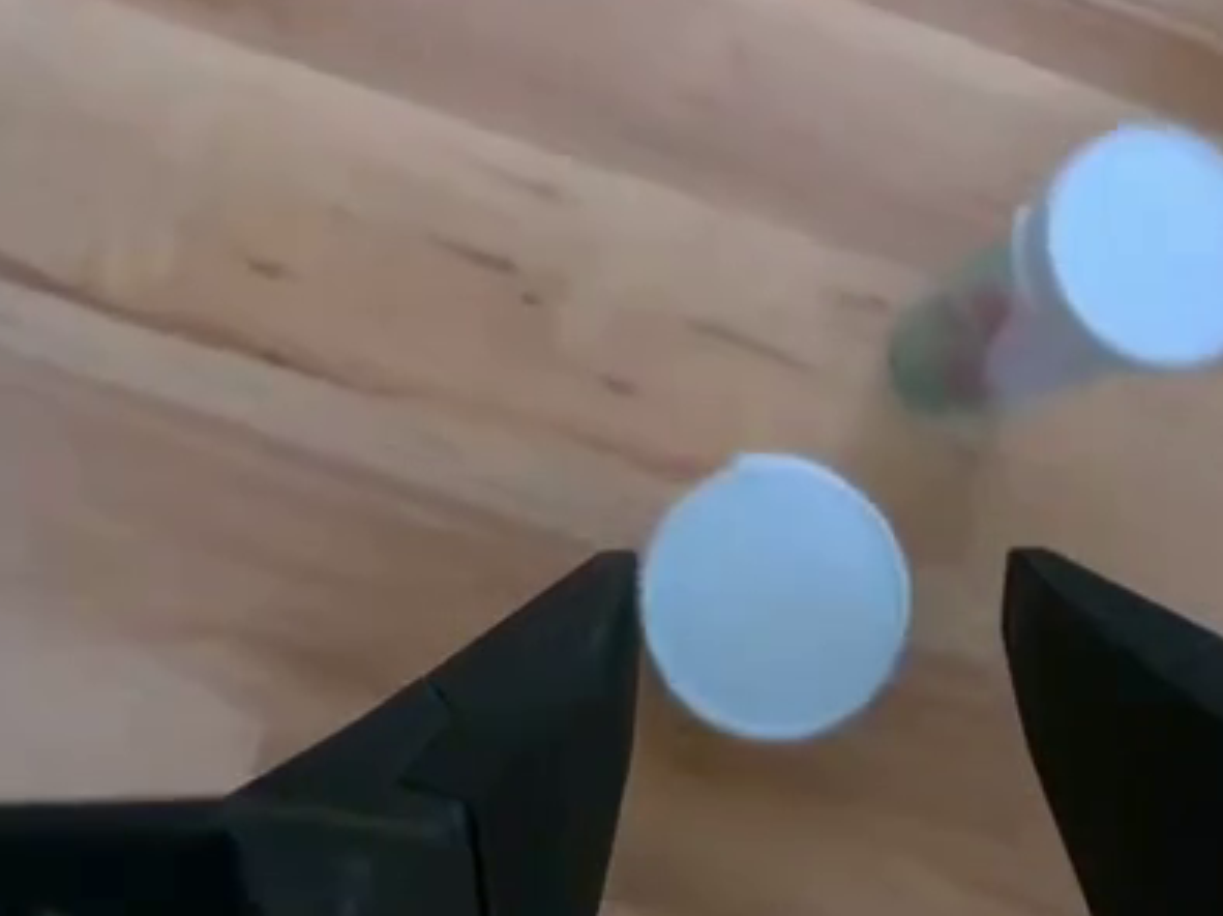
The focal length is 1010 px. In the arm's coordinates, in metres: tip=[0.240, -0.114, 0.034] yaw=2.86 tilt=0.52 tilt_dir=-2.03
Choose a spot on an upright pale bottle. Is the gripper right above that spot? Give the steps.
Upright pale bottle: at (771, 603)
Where the gripper would land: (840, 586)
Offset right in the picture ≈ -0.009 m
Offset up in the picture ≈ -0.002 m
Picture right, in the arm's axes = (cos(yaw), sin(yaw)) = (cos(2.86), sin(2.86)) = (-0.961, 0.278)
Picture up, in the arm's axes = (-sin(yaw), cos(yaw)) = (-0.278, -0.961)
Move = offset right × picture right + offset up × picture up = -0.009 × (-0.961, 0.278) + (-0.002) × (-0.278, -0.961) = (0.009, -0.001) m
New position = tip + move = (0.240, -0.114) + (0.009, -0.001) = (0.249, -0.115) m
Length of the move = √(0.009² + (-0.001)²) = 0.009 m
Lined up (within 0.02 m)? 0.009 < 0.02, so yes
